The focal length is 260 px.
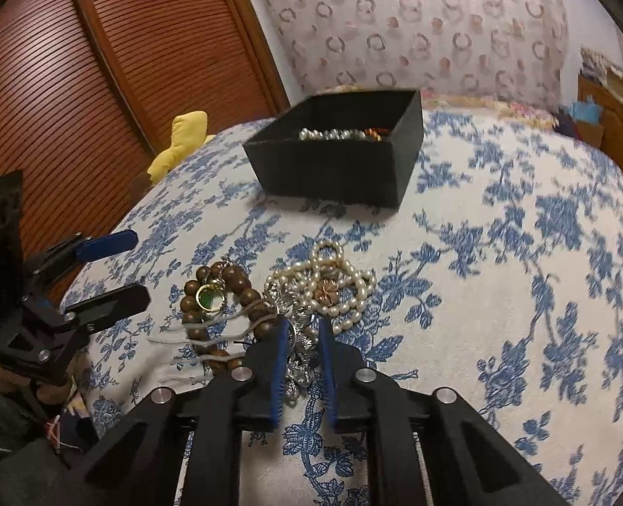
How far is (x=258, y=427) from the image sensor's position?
62mm

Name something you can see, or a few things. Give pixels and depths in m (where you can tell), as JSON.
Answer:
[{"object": "silver hair comb", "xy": [298, 347], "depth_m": 0.129}, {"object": "pearl strand", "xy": [339, 287]}, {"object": "brown bead bracelet", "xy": [237, 279]}]

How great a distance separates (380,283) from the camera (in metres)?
0.148

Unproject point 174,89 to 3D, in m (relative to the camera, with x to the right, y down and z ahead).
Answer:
(-0.508, -0.625, 0.747)

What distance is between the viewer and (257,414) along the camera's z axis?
62mm

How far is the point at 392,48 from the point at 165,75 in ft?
5.249

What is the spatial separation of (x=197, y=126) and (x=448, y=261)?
0.705 meters

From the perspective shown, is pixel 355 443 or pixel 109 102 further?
pixel 109 102

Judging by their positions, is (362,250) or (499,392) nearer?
(499,392)

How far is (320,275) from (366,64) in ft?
6.973

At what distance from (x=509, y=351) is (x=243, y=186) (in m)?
0.274

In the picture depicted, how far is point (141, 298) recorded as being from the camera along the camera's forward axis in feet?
0.402

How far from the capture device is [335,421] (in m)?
0.062

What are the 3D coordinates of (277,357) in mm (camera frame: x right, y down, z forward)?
(-12, 38, 89)

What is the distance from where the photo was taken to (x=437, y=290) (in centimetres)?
13.4

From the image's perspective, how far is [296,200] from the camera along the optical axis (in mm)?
225

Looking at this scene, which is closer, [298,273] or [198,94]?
[298,273]

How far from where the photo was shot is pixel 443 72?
1.393 m
